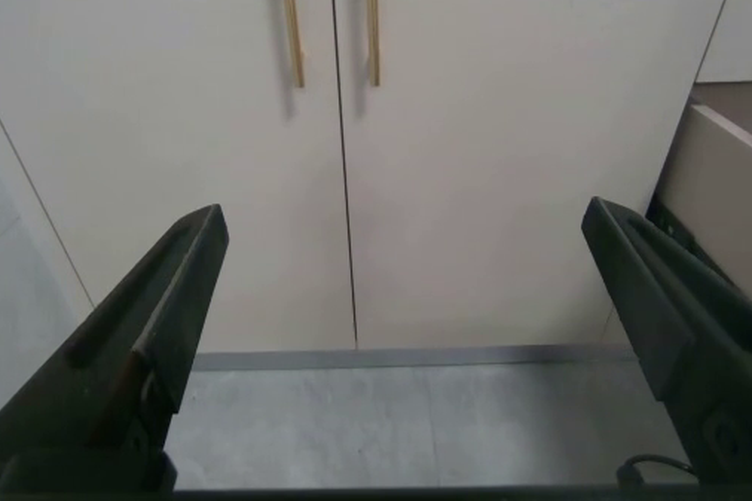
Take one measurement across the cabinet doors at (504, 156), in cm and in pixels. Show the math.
Actual size ~ 39.1 cm
Edges: (347, 156), (665, 156)
Size in the image = 665 - 347 = 318 px
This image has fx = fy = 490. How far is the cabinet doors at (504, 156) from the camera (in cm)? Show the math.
Distance = focal length * actual size / size in the image = 490 * 39.1 / 318 = 60.2 cm
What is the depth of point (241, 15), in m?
0.497
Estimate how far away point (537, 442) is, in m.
0.777
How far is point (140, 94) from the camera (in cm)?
54.6
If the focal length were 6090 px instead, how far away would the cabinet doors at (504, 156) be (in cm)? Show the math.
Distance = focal length * actual size / size in the image = 6090 * 39.1 / 318 = 748.8 cm
